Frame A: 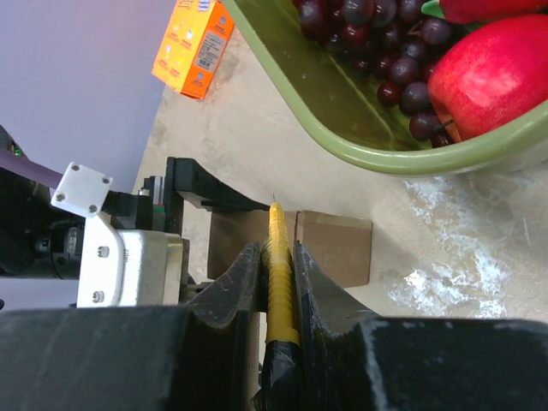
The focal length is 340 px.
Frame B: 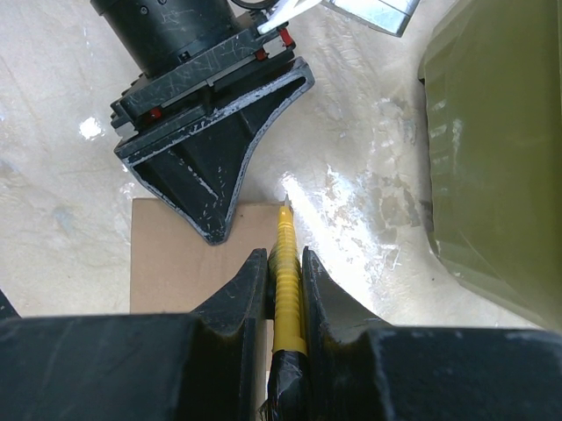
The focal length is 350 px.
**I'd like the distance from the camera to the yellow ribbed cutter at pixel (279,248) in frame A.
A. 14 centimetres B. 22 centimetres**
A

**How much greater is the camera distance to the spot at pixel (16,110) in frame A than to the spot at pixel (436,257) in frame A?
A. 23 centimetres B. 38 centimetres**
A

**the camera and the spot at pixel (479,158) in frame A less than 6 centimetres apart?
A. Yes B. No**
B

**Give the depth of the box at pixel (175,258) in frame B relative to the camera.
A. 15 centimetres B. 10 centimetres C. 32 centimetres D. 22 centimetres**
D

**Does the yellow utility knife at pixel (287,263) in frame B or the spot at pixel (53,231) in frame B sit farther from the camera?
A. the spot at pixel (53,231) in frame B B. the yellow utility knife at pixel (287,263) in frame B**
A

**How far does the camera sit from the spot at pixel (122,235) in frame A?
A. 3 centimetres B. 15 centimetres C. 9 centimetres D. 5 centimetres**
B

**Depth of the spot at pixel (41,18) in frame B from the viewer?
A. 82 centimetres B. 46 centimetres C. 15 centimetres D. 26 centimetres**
D

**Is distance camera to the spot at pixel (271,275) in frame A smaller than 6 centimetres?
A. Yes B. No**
B

